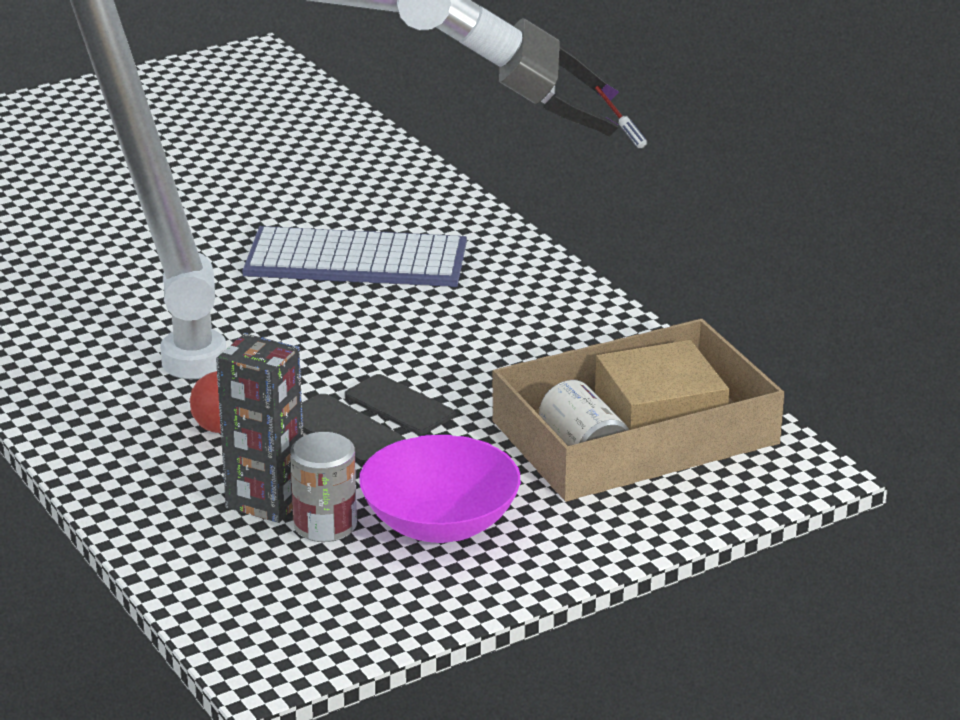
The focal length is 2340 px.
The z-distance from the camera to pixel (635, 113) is 5.3 meters.
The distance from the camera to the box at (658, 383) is 2.9 meters.
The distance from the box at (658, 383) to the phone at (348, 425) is 0.4 meters.
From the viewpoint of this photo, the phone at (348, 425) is 2.9 meters away.
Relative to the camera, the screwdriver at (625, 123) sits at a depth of 3.0 meters.
